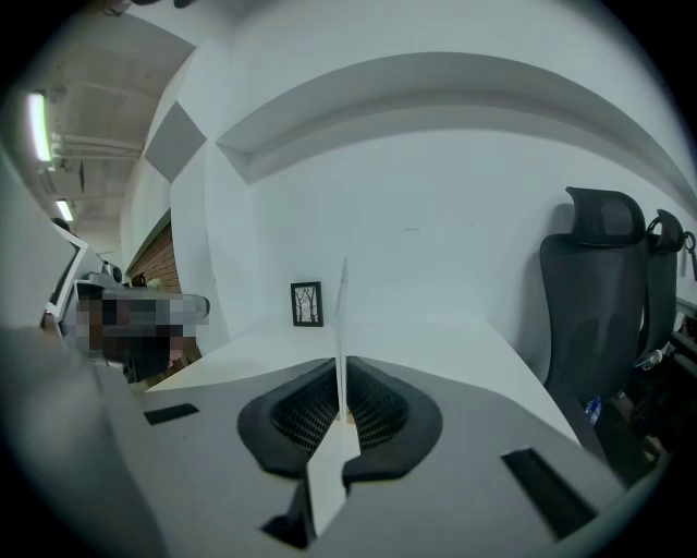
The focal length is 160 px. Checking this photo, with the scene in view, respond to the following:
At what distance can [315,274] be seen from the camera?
0.546 m

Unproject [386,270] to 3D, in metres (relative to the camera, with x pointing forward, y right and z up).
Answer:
(0.471, 0.115, 0.017)

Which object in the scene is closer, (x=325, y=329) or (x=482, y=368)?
(x=482, y=368)

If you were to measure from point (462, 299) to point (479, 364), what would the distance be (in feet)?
0.657

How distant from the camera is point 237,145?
0.469 metres

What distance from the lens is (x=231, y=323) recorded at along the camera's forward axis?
1.610ft

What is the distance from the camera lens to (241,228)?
0.548m

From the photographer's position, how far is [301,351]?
0.410 m

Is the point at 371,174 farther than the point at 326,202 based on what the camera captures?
No

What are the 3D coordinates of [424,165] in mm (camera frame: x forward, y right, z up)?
(381, 215, 309)

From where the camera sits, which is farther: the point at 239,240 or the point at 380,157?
the point at 239,240

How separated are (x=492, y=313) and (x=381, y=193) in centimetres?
48.2

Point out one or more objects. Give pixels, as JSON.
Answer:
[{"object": "card", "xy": [341, 328]}]

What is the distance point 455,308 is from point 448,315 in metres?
0.029

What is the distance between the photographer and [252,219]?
0.589 metres

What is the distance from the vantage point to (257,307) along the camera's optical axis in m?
0.606

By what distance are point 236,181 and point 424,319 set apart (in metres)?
0.827

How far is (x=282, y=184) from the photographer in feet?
1.718
